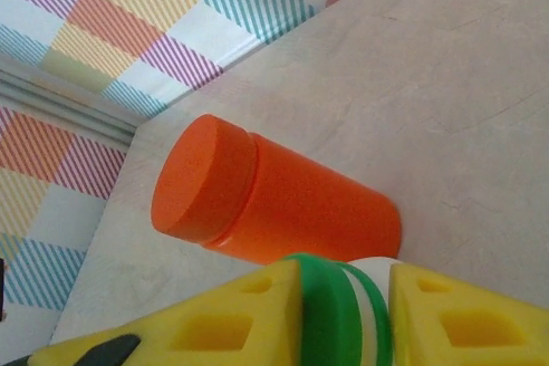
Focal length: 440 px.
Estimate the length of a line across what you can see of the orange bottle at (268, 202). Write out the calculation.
Physical size ≈ 11.7 cm
Edges: (163, 166), (399, 247)
Size in the image = sqrt((399 - 163)^2 + (247 - 166)^2) = 250 px
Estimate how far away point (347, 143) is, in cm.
28.6
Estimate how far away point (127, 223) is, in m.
0.55
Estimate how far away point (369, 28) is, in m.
0.33
